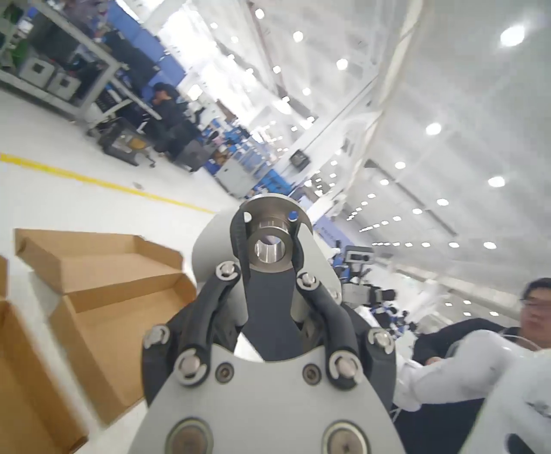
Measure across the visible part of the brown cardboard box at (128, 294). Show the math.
Actual size ≈ 31.2 cm
Edges: (53, 330), (181, 270)
Size in the image = √((181 − 53)² + (330 − 270)²) = 141 px
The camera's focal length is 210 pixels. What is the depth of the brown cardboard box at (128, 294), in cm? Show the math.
Depth = focal length × actual size / size in the image = 210 × 31.2 / 141 = 46.5 cm
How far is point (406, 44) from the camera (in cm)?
324.4
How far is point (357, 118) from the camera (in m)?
5.126
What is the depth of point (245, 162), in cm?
619.7
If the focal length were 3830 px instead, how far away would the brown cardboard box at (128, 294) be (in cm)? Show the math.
Depth = focal length × actual size / size in the image = 3830 × 31.2 / 141 = 847.5 cm
